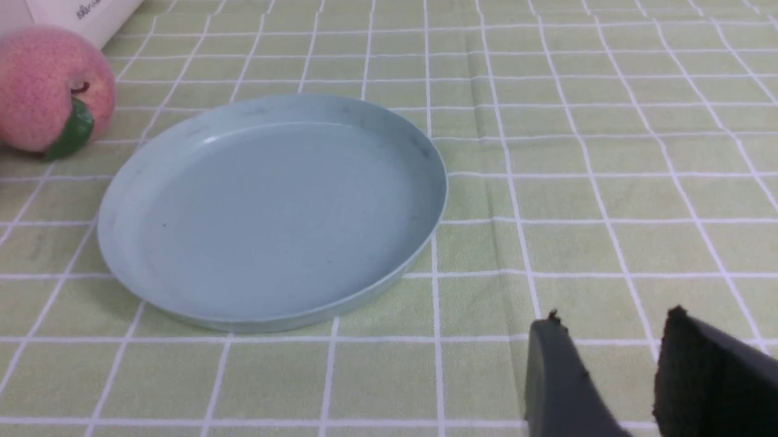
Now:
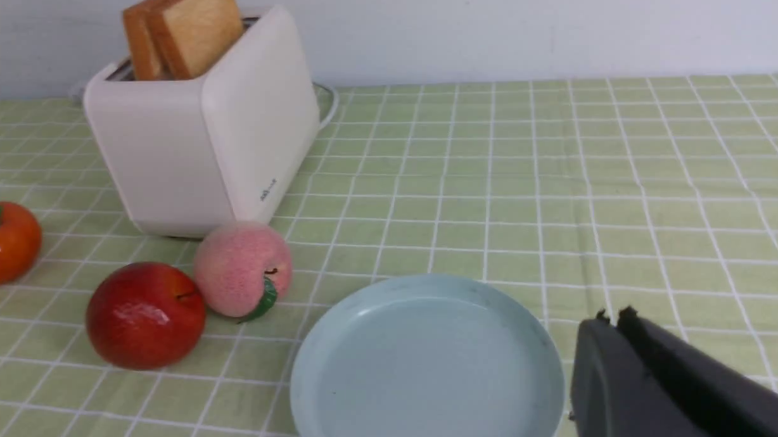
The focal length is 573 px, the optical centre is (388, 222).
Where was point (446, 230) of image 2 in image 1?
[319, 63]
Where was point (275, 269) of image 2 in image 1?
[87, 85]
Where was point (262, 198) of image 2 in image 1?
[79, 15]
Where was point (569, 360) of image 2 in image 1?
[454, 173]
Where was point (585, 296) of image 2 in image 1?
[474, 115]
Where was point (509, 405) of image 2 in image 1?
[383, 220]
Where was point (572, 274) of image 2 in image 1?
[461, 97]
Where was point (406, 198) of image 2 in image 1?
[272, 36]
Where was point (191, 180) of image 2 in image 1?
out of view
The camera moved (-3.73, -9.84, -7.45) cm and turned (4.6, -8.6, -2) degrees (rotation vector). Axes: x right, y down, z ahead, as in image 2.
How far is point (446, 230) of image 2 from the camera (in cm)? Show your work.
Same point in image 1: (319, 63)
Lens distortion: small
Corrected for the turn = (319, 63) rotated by (-4.6, 8.6, 2) degrees = (411, 112)
Shift in y = 112 − 230 = -118 px
Pixels from centre = 112 − 222 = -110 px
Depth = (focal length × move down − pixels from centre × move ahead) / shift = (573 × (-9.84) − (-110) × (-7.45)) / (-118) = (-5638.32 − 819.5) / (-118) = -6457.82 / (-118) = 54.7 cm
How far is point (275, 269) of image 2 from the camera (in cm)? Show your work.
Same point in image 1: (87, 85)
Lens distortion: small
Corrected for the turn = (87, 85) rotated by (-4.6, 8.6, 2) degrees = (197, 132)
Shift in y = 132 − 269 = -137 px
Pixels from centre = 132 − 222 = -90 px
Depth = (focal length × move down − pixels from centre × move ahead) / shift = (573 × (-9.84) − (-90) × (-7.45)) / (-137) = (-5638.32 − 670.5) / (-137) = -6308.82 / (-137) = 46.0 cm
